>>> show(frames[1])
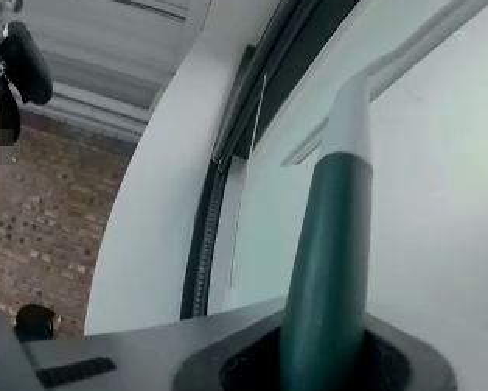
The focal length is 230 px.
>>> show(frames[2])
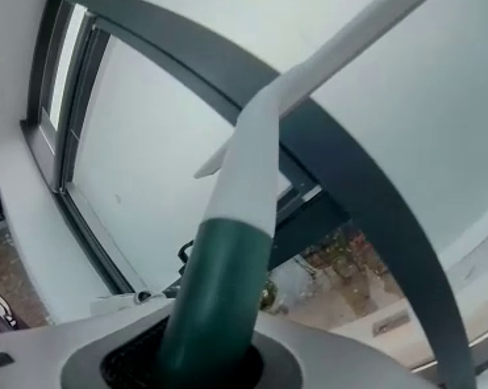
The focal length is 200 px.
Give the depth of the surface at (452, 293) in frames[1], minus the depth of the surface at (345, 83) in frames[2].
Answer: -221mm
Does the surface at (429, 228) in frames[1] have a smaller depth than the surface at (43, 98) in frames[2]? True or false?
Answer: true
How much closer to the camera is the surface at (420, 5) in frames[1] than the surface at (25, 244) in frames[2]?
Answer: 350mm
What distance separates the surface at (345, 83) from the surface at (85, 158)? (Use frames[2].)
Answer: 949mm
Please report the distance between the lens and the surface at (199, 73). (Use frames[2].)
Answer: 324mm
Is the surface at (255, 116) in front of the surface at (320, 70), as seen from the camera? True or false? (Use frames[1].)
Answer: false
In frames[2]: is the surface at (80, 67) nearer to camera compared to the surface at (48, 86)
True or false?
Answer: true
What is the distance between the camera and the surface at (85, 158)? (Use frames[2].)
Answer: 693mm
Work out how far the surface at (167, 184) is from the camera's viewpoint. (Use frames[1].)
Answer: 769mm
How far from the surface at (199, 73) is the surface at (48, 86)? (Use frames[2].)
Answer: 1271mm
